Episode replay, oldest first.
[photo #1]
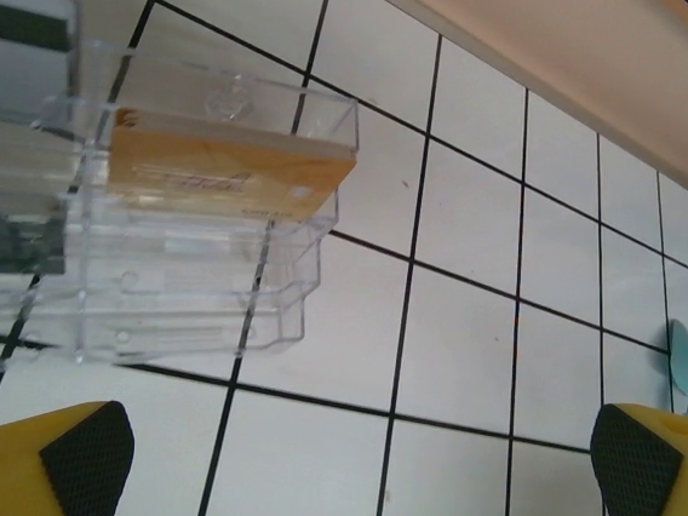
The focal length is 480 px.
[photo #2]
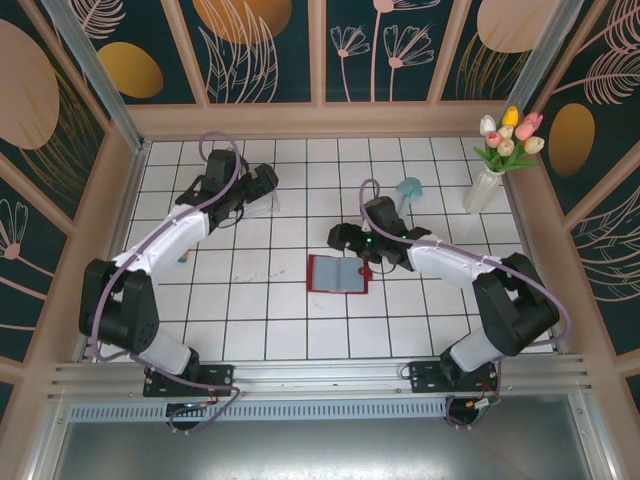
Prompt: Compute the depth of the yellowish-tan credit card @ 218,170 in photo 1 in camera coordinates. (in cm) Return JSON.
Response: {"answer_cm": 18.6}

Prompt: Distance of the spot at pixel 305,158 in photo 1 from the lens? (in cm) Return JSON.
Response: {"answer_cm": 18.9}

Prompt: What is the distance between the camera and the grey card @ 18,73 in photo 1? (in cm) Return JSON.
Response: {"answer_cm": 14.9}

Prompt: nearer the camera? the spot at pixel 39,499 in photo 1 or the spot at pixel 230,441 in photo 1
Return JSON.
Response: {"answer": "spot at pixel 39,499 in photo 1"}

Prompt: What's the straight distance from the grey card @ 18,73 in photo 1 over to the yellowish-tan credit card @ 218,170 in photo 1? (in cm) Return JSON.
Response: {"answer_cm": 6.9}

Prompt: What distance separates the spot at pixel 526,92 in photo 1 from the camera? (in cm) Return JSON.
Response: {"answer_cm": 42.3}

